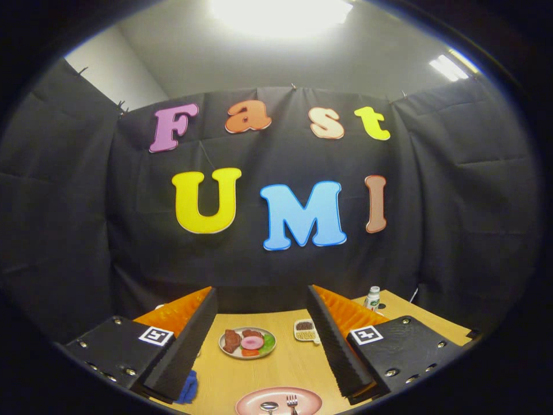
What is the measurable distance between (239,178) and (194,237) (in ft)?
1.093

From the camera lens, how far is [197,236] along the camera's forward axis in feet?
2.324

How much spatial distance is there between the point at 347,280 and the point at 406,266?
406 millimetres

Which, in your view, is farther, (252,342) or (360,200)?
(360,200)

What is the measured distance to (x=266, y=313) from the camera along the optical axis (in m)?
0.721

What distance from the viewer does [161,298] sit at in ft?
2.167

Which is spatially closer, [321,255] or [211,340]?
[211,340]

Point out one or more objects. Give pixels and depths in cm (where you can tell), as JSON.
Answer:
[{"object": "wooden table", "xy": [289, 369]}, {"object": "small white bottle", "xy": [372, 298], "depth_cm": 56.4}, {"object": "small dish", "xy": [305, 330], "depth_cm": 56.1}, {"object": "fork", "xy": [291, 402]}, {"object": "pink plate", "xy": [252, 400]}]

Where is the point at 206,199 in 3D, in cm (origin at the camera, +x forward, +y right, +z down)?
(73.0, -28.3, -3.8)

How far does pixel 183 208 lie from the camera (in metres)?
0.707

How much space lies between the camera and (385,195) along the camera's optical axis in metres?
0.836

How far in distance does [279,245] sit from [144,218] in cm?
59.8

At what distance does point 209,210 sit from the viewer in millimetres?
729

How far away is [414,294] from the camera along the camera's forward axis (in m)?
0.819

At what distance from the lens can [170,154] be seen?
713 mm

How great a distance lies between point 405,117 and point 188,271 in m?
1.521

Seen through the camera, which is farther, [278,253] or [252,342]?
[278,253]

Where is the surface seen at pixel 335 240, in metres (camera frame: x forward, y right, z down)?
(0.782, 0.258, 0.159)
